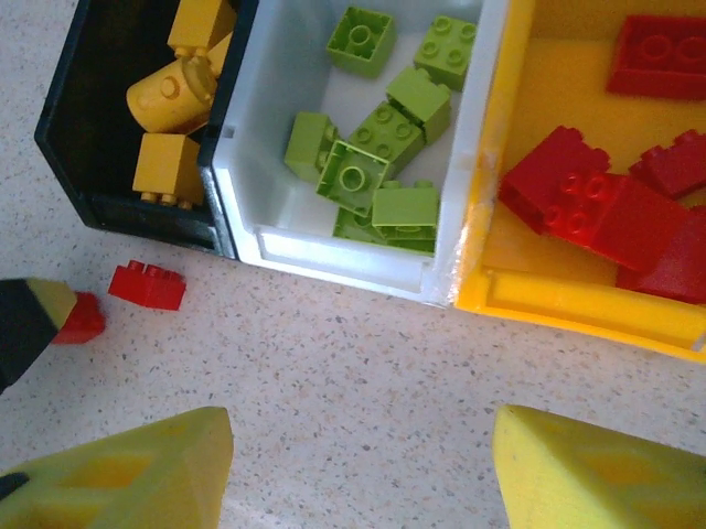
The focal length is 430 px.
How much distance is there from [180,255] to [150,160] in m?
0.07

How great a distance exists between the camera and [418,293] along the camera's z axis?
8.52 inches

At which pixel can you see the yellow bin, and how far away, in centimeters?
[574, 303], 19.1 centimeters

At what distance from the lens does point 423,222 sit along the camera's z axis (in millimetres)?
208

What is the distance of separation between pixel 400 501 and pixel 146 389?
0.586 feet

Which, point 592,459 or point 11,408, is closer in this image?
point 592,459

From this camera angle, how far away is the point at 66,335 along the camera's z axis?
0.28m

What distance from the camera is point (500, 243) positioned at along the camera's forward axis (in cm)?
23.8

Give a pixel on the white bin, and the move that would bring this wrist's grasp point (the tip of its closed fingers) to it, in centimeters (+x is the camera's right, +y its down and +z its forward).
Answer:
[331,248], offset (-1.3, -4.5, 12.9)

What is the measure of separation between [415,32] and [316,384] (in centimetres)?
22.7

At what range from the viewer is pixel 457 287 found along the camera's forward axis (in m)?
0.20

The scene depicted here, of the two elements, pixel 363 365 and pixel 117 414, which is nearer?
pixel 363 365

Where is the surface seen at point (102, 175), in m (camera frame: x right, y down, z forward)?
(-0.163, -0.060, 0.276)

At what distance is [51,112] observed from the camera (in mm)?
241

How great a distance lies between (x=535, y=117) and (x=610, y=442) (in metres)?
0.22

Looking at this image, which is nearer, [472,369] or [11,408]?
[472,369]

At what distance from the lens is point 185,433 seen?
77 millimetres

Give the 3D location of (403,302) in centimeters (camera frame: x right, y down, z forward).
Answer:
(2.8, 2.0, 25.2)

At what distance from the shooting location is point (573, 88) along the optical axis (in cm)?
24.2
